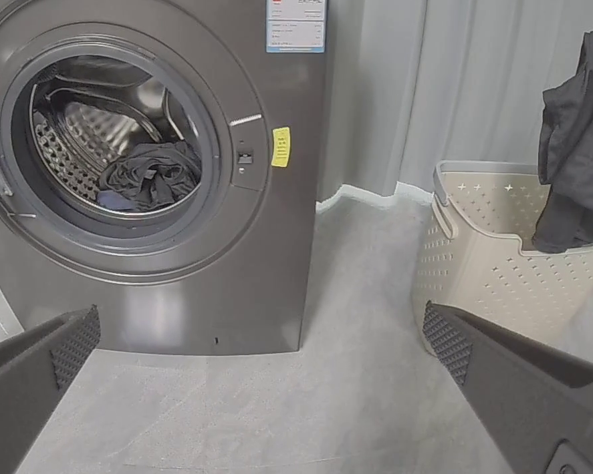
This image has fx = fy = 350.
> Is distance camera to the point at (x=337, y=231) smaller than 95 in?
yes
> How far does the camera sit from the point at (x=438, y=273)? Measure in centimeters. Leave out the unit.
69.7
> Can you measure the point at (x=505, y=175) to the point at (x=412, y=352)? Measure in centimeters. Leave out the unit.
44.4
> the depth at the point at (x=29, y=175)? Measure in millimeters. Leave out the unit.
441
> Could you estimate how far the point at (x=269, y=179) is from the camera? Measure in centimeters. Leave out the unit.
46.7
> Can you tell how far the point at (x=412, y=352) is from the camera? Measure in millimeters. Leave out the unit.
777
